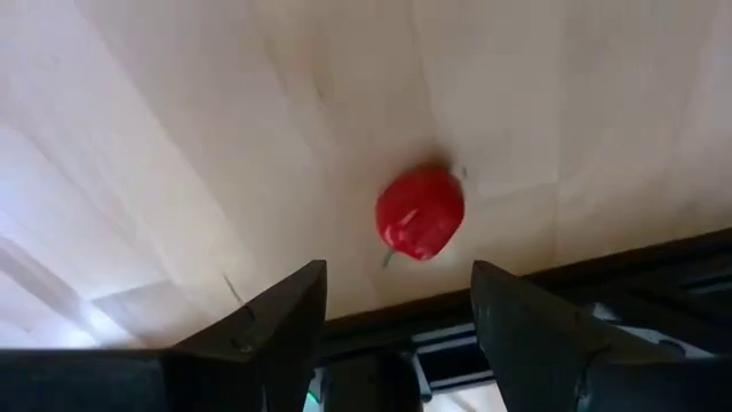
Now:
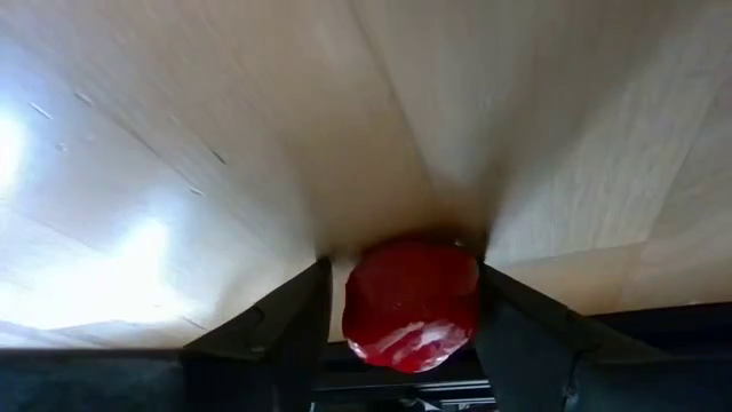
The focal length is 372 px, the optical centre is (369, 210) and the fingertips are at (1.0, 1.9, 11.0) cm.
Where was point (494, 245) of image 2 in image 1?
[470, 180]
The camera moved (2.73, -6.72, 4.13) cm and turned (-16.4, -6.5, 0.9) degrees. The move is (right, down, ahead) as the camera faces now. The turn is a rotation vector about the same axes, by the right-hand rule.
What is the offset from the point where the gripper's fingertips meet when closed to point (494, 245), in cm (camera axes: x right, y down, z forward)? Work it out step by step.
Match in image 1: (470, 180)
Lens distortion: small
With the camera's turn undone = (470, 180) rotated by (16.4, 6.5, -0.9) degrees = (525, 61)
Parallax in y = 61 - 245 = -184 px
Pixels from centre = 61 - 210 = -149 px
Depth = (focal length * move down - pixels from centre * move ahead) / parallax = (372 * (-6.72) - (-149) * 4.13) / (-184) = (-2499.84 - (-615.37)) / (-184) = -1884.47 / (-184) = 10.2 cm
Right of the camera = (x - centre x) * depth / focal length = (494 - 369) * 10.2 / 372 = 3.4 cm
Down from the camera = (y - centre y) * depth / focal length = (245 - 210) * 10.2 / 372 = 1.0 cm
Offset = (right, down, depth) - fingertips = (3.4, 1.0, 10.2) - (1.0, 1.9, 11.0) = (2.4, -0.9, -0.8) cm
If I closed now, would that point be between the fingertips? maybe
